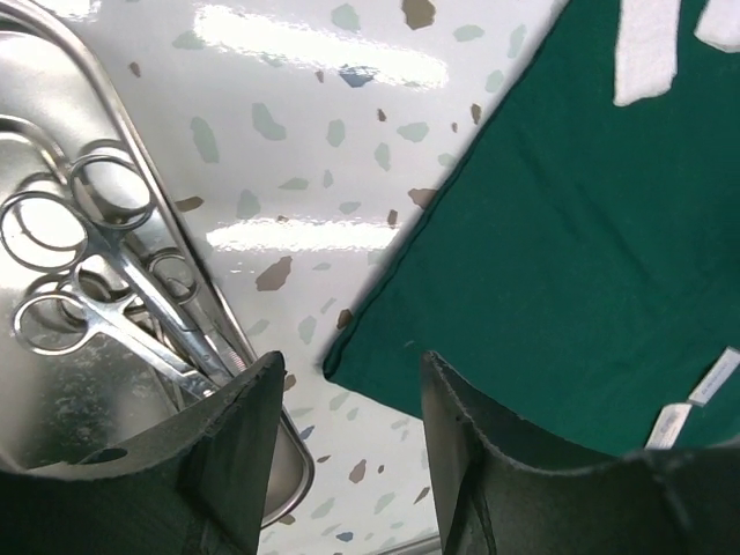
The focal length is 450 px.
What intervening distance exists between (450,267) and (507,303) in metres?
0.058

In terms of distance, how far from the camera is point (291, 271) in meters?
0.227

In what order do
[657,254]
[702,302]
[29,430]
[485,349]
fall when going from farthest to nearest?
[702,302] > [657,254] > [485,349] > [29,430]

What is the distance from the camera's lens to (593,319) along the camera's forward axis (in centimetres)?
34.3

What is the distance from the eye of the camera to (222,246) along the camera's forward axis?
20.7cm

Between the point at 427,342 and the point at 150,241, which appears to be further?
the point at 427,342

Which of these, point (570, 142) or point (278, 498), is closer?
point (278, 498)

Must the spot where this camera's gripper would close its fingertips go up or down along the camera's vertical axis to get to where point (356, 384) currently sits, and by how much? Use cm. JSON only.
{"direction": "down", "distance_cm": 3.7}

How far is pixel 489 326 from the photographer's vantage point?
298 millimetres

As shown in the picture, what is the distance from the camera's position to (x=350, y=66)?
199 mm

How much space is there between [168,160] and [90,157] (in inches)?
1.08

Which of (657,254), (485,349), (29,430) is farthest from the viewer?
(657,254)

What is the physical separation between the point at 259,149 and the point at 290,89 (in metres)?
0.029

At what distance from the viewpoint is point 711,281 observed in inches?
15.56

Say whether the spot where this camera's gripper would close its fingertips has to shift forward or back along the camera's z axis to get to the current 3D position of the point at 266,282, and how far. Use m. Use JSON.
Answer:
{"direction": "forward", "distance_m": 0.075}

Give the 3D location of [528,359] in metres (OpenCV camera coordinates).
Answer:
(0.111, 0.057, 0.330)

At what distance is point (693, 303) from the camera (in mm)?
397

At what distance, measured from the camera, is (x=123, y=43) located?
163 millimetres

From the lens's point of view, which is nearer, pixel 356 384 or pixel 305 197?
pixel 305 197

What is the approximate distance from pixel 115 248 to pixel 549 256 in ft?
0.812

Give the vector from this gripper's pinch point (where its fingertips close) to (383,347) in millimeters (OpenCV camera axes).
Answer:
(12, 15, 118)

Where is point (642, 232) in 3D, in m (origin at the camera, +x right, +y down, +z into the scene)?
(0.193, -0.035, 0.326)

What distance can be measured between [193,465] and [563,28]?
260 millimetres

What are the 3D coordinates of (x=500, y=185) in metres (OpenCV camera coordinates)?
(0.069, -0.054, 0.255)

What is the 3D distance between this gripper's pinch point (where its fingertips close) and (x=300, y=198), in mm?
96

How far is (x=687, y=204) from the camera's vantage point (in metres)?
0.335

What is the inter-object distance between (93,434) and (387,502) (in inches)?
8.21
